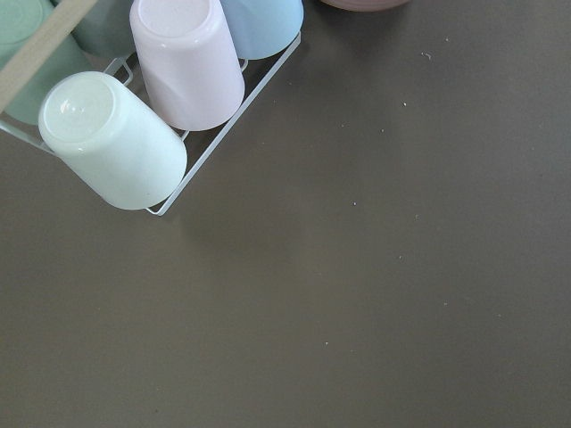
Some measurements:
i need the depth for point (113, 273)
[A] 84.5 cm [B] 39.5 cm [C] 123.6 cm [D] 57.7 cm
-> B
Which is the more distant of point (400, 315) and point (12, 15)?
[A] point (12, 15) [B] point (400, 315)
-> B
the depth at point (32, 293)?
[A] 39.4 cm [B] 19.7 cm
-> A
